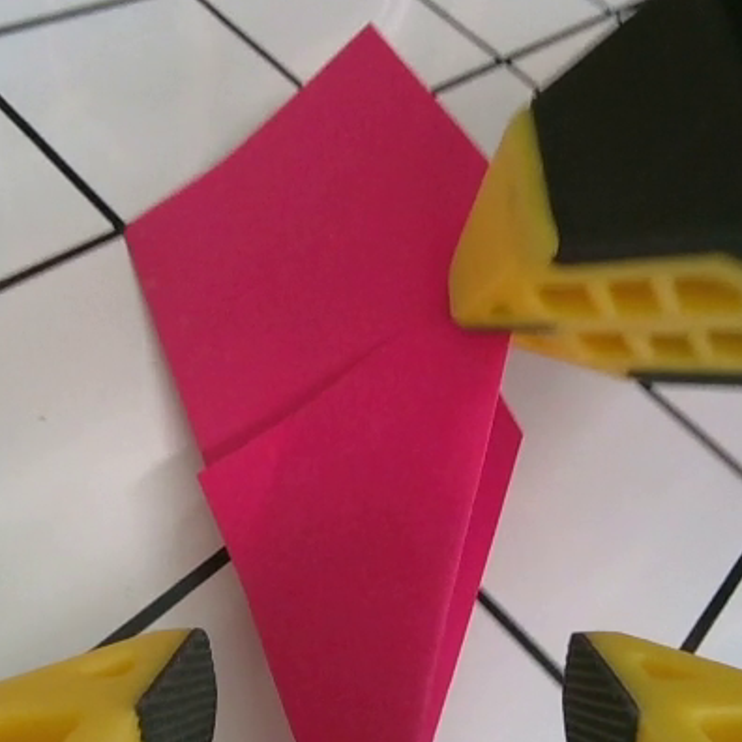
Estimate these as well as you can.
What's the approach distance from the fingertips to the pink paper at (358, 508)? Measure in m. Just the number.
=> 0.058
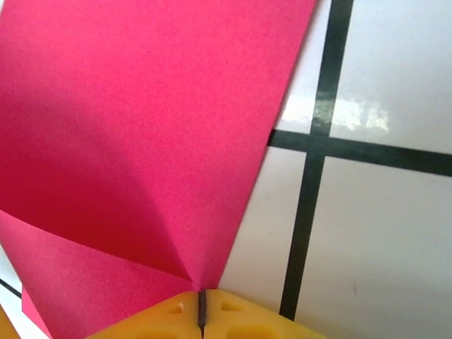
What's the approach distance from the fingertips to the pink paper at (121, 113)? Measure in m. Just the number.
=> 0.029
